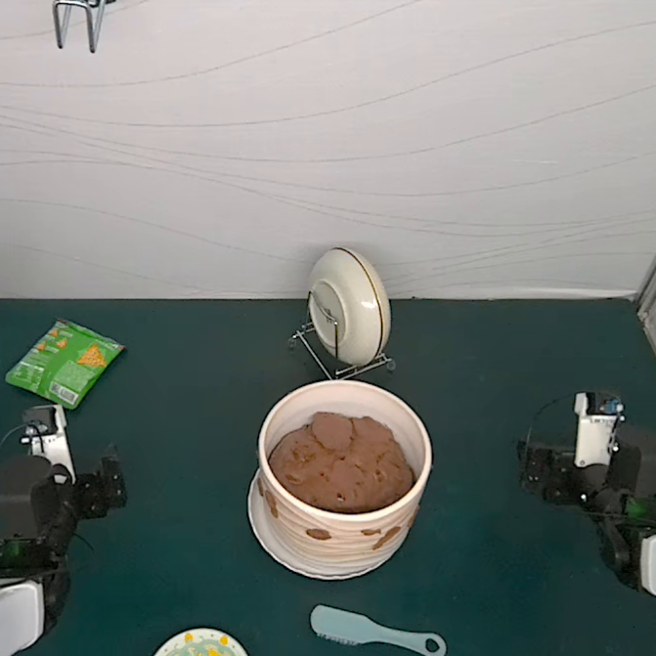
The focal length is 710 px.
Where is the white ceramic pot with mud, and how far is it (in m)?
(341, 479), 0.890 m
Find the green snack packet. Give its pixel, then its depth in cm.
(65, 364), 111.5 cm
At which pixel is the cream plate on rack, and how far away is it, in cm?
(349, 312), 101.2 cm
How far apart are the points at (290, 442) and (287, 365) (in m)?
0.252
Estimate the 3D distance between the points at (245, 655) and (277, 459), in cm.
23.4
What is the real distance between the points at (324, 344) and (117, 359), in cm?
33.1
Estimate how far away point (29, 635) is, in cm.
62.9
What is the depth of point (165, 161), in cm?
108.8
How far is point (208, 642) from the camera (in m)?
0.827
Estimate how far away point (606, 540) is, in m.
0.724
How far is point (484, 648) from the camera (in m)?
0.864
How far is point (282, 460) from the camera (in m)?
0.903
